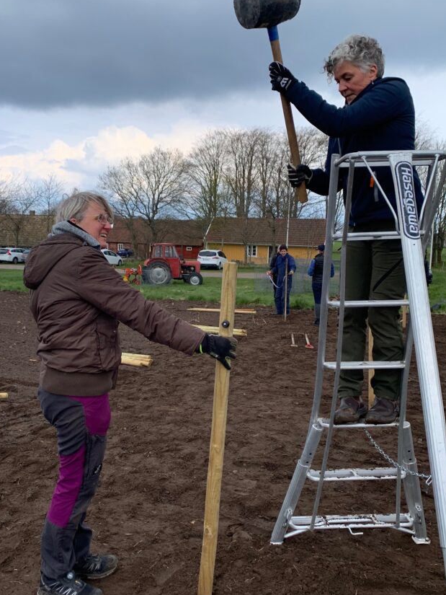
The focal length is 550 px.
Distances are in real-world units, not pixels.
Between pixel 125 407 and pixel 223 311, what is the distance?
4256 mm

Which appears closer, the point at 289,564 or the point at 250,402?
the point at 289,564

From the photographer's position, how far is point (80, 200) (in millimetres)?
3144

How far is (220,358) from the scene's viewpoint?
9.13ft

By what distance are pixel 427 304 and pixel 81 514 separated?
88.3 inches

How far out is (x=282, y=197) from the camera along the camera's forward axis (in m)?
50.2

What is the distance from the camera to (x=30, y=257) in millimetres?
3017

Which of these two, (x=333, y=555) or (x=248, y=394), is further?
(x=248, y=394)

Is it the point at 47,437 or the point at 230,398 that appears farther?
the point at 230,398

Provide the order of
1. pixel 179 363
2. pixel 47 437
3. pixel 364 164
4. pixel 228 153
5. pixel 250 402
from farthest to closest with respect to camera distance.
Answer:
pixel 228 153 > pixel 179 363 > pixel 250 402 > pixel 47 437 > pixel 364 164

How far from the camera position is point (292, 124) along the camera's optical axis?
3167 millimetres

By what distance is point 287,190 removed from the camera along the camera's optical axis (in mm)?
49610

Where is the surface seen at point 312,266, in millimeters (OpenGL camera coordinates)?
(2434, 845, -15108)

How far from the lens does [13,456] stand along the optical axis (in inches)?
197

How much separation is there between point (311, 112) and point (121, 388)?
18.3 ft

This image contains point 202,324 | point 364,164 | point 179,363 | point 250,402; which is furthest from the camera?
point 202,324

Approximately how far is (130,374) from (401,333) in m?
5.92

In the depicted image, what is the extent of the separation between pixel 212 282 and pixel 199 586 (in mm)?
29043

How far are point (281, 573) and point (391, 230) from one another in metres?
2.11

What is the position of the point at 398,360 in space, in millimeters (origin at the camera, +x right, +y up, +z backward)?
(1004, -361, -3191)

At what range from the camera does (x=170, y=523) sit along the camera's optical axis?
389cm

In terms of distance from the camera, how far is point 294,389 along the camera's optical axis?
779 cm

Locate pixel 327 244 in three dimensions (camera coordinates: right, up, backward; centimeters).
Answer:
(53, 27, -283)
